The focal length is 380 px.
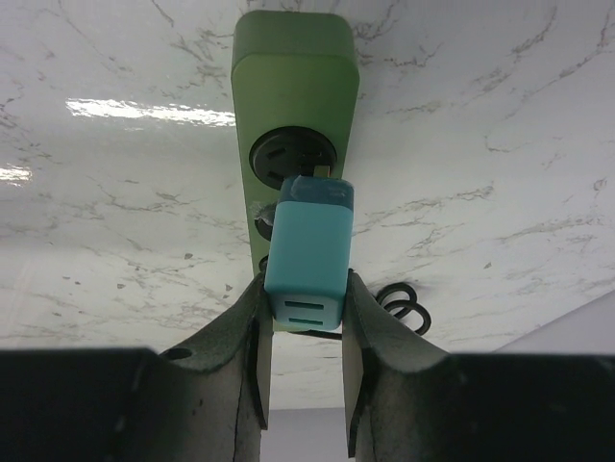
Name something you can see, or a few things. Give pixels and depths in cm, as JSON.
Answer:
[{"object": "end socket", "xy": [291, 154], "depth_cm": 15.6}, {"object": "teal plug", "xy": [307, 252], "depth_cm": 11.9}, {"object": "green power strip", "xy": [293, 87], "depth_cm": 13.2}]

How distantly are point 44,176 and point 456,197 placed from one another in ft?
0.795

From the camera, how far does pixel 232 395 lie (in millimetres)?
62

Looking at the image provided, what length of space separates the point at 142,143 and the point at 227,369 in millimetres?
161

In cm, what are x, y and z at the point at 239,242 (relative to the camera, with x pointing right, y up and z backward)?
(-5.3, -0.7, -27.2)

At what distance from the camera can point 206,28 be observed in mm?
142

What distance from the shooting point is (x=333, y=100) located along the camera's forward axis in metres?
0.138

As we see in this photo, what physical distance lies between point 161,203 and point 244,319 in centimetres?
16.0

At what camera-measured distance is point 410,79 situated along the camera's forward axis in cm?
16.5

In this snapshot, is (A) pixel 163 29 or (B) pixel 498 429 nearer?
(B) pixel 498 429

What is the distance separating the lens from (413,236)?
0.277 meters

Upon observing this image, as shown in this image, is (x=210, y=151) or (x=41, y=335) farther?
(x=41, y=335)

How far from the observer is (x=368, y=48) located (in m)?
0.152

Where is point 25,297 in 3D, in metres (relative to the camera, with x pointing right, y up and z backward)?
(-0.258, -0.059, -0.333)

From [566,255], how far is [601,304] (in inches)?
5.69

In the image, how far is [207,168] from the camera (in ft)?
0.677

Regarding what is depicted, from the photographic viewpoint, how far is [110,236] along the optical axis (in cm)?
25.7

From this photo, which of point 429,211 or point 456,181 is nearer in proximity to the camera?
point 456,181
